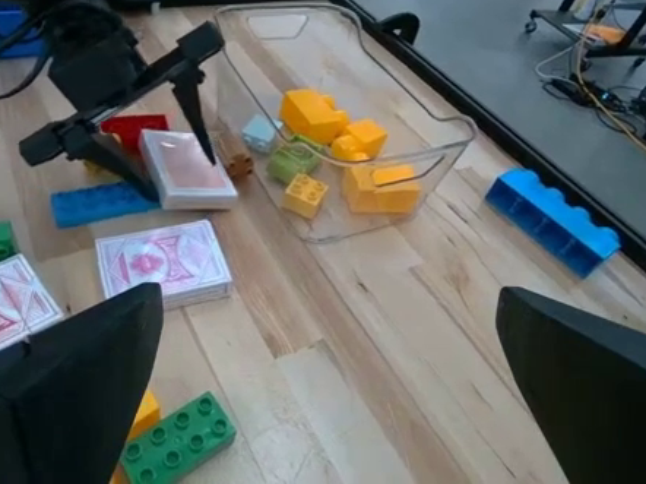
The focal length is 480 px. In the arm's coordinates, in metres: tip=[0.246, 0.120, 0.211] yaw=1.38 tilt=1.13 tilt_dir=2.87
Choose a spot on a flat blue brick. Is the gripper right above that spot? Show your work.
Flat blue brick: at (98, 202)
Going straight down, the gripper lands: below the image
Error right in the image ≈ -0.140 m
Error up in the image ≈ 0.229 m
Image right, in the arm's axes = (cos(yaw), sin(yaw)) = (cos(1.38), sin(1.38)) = (0.190, 0.982)
Image up, in the arm's axes = (-sin(yaw), cos(yaw)) = (-0.982, 0.190)
Move = error right × image right + error up × image up = -0.140 × (0.190, 0.982) + 0.229 × (-0.982, 0.190) = (-0.251, -0.094) m
Goal = tip + move = (0.246, 0.120) + (-0.251, -0.094) = (-0.005, 0.026) m
Distance to move = √((-0.251)² + (-0.094)²) = 0.268 m
Lined up (within 0.02 m)? 0.268 ≥ 0.02, so no
